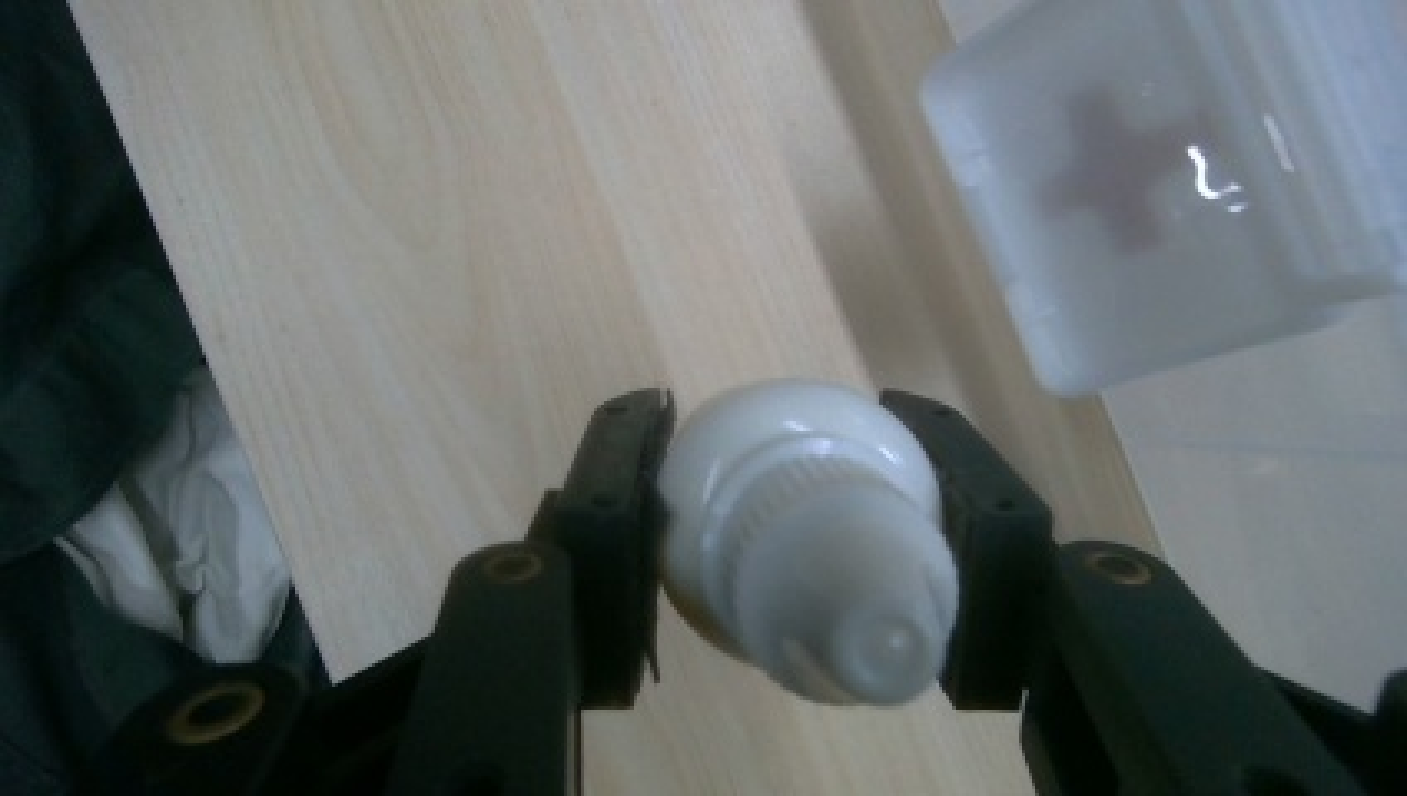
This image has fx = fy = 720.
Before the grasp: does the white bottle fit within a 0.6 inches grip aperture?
no

